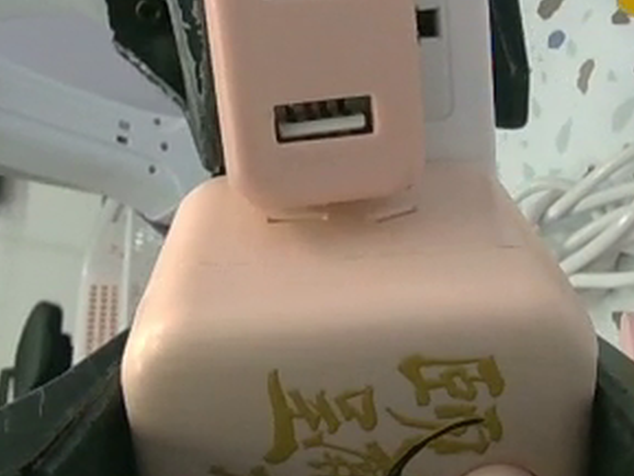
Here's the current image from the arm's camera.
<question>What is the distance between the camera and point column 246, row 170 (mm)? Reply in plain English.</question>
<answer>The range from the camera to point column 246, row 170 is 110 mm.</answer>
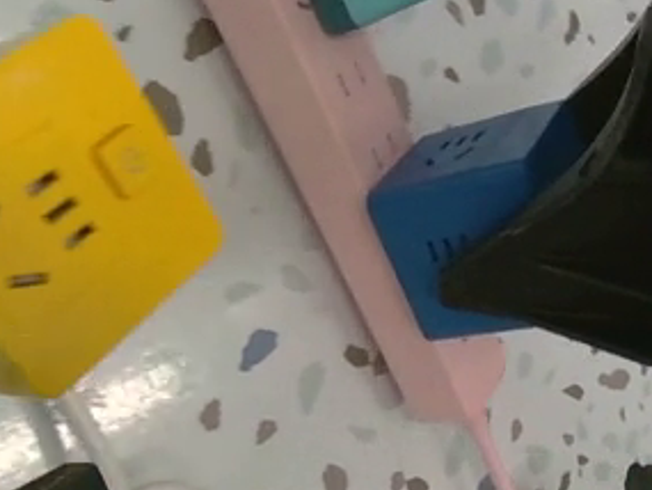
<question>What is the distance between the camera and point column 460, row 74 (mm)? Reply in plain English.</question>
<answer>The range from the camera to point column 460, row 74 is 402 mm.</answer>
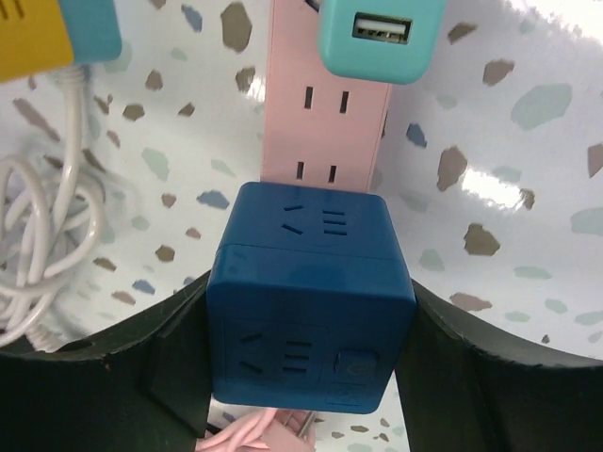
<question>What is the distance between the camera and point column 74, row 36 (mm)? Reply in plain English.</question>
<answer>The range from the camera to point column 74, row 36 is 151 mm.</answer>
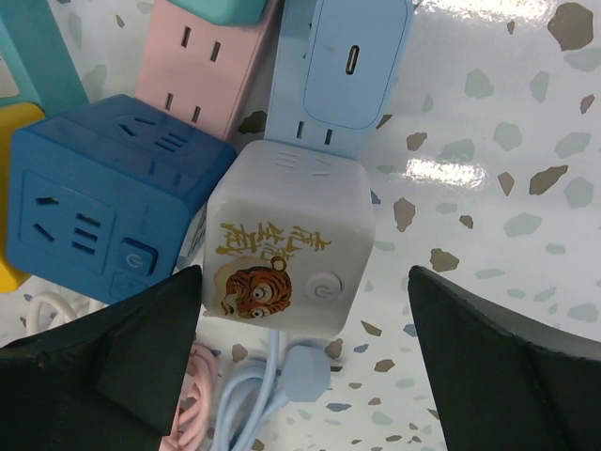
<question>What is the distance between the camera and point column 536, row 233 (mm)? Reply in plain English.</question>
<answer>The range from the camera to point column 536, row 233 is 206 mm.</answer>
